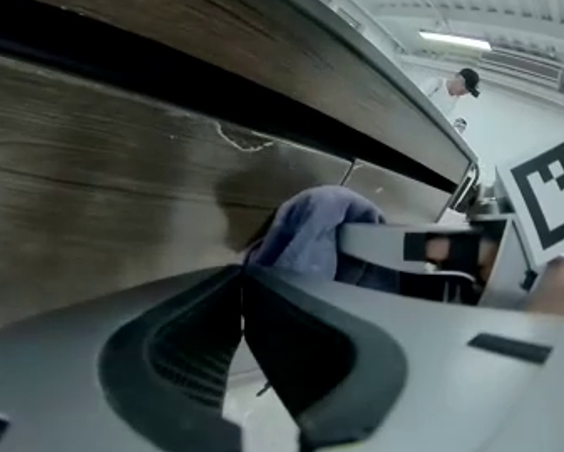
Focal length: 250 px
Operator: From the camera, how far is the spot at (251, 149)? [cm] Format: JSON
Robot: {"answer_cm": 16.7}
Operator: distance from camera to the spot at (370, 54)? [cm] Format: JSON
Robot: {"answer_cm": 16.4}
Operator: Can you see whether the spot at (62, 144) or the spot at (71, 218) is farther from the camera? Format: JSON
Robot: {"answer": "spot at (71, 218)"}
